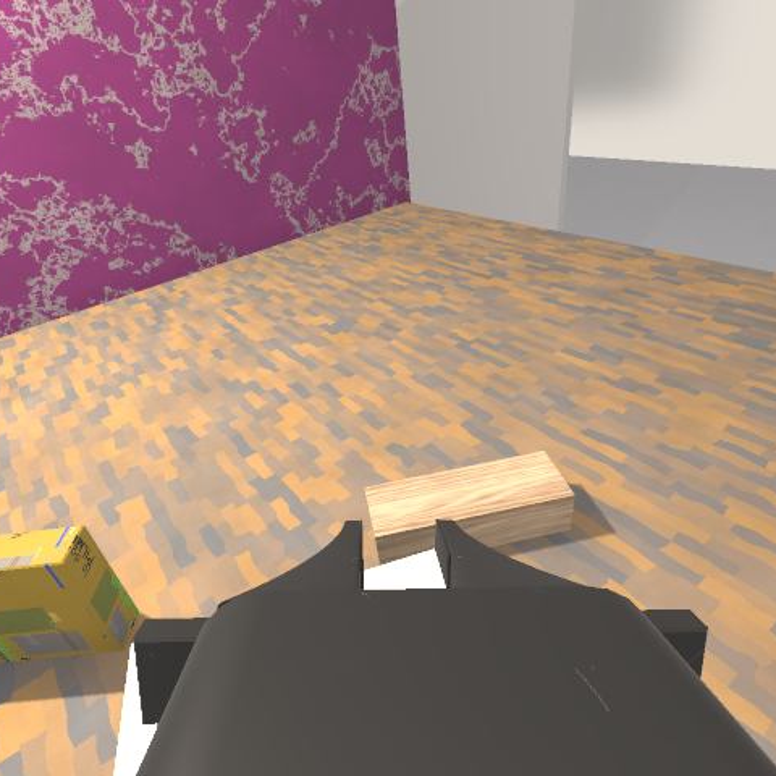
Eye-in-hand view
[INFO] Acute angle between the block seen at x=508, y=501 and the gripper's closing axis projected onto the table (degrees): 8
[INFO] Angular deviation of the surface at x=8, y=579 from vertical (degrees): 0
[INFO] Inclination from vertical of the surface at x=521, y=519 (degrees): 0
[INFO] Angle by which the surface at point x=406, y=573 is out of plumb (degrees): 90
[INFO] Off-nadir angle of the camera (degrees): 56
